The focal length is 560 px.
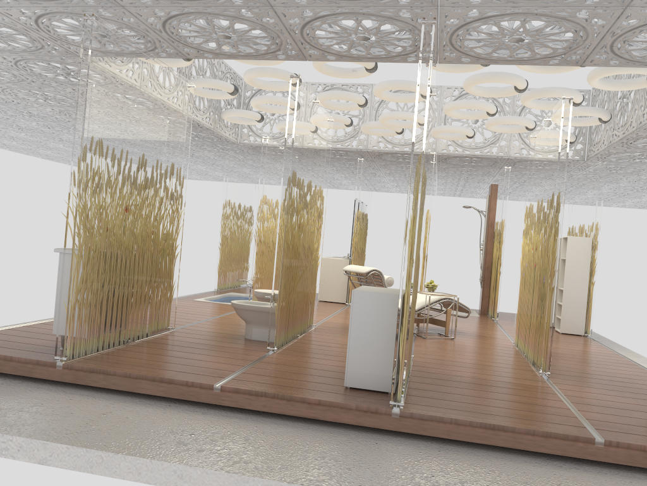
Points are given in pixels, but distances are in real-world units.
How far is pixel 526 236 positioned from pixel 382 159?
15.9 ft

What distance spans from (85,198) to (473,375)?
11.7 feet

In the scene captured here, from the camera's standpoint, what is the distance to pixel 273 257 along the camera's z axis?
30.7ft

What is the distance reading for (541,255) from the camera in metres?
5.60

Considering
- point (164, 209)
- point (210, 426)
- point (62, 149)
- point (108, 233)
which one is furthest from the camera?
point (62, 149)

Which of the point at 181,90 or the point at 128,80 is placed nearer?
the point at 128,80

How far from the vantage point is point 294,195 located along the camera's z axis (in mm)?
5422

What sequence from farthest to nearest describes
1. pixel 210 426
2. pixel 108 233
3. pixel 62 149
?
pixel 62 149 → pixel 108 233 → pixel 210 426

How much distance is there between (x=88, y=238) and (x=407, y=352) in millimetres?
2559

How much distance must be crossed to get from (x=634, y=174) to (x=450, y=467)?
9.04 meters

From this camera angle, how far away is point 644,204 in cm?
1481

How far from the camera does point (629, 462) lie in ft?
11.0

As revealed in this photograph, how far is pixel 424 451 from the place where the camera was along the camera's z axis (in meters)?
3.44

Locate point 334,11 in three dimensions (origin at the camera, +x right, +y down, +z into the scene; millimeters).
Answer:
(83, -1736, 4202)

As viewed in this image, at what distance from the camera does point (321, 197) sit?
665cm

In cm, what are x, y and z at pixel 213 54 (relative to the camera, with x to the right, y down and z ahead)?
(-106, -183, 544)

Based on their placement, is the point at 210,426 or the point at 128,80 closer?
the point at 210,426

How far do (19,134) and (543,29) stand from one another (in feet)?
36.2

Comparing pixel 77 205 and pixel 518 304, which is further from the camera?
pixel 518 304

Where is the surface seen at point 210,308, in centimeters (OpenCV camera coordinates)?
(-160, 93, 796)

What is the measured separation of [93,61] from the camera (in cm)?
420

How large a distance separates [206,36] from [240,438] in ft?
11.4

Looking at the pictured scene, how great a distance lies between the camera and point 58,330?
164 inches
